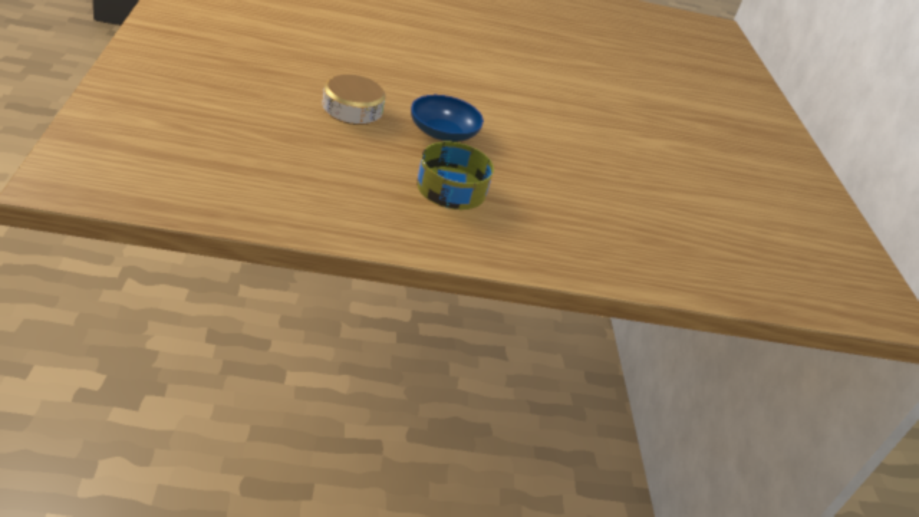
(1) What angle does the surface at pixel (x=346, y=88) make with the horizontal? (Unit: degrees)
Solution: Roughly 0 degrees.
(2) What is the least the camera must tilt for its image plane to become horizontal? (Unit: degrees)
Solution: Roughly 52 degrees.
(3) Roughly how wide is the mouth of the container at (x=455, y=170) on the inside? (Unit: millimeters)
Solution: Roughly 90 mm.
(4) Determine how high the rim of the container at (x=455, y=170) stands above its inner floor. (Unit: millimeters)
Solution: Roughly 38 mm.
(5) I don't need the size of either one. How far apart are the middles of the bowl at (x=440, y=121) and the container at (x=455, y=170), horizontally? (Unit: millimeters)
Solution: Roughly 138 mm.
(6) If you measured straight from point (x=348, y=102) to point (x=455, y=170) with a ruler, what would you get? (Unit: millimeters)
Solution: Roughly 173 mm.
